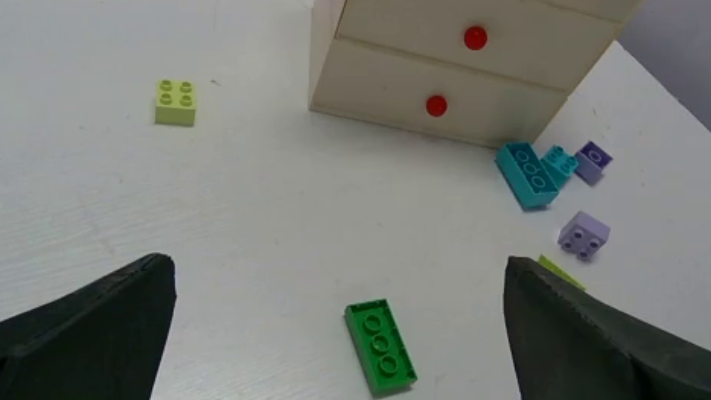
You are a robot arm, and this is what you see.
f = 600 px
If the camera photo were rotated 360 degrees, which side of the lilac brick near (583,234) would the red knob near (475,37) appear on: left or right?
Left
Rotate the picture so its right edge becomes the top. Is the red knob now below or above the lilac brick near (583,234)?
Below
